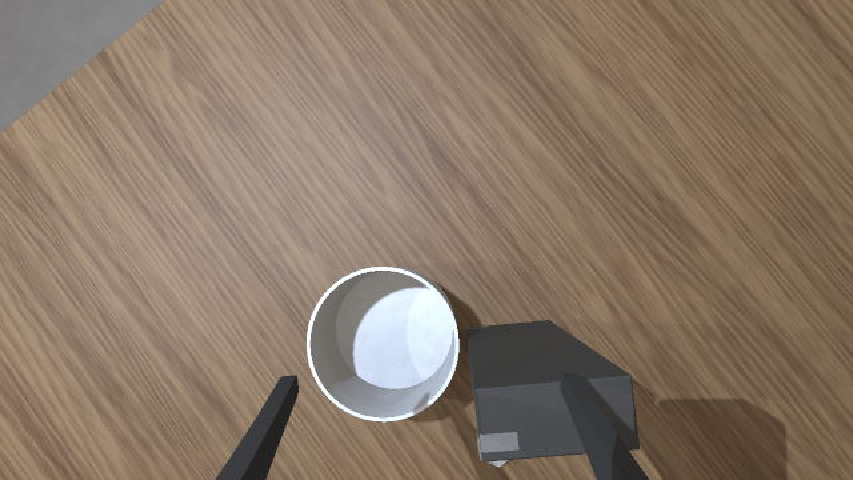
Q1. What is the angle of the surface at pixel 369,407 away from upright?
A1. 1°

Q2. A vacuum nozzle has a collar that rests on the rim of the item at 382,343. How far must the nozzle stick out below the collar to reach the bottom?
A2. 1.7 inches

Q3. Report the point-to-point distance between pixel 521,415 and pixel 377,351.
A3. 5.3 inches

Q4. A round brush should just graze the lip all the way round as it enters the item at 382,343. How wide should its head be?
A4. 2.7 inches

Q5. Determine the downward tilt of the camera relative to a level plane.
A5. 86°

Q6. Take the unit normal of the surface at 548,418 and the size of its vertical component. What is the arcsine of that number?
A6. 90°

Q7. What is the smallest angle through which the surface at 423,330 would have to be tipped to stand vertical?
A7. 90°

